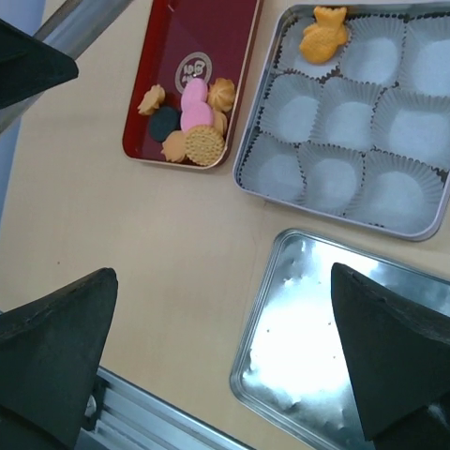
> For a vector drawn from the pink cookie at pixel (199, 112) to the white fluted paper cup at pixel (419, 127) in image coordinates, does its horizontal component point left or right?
Right.
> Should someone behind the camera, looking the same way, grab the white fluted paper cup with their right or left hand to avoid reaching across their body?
Right.
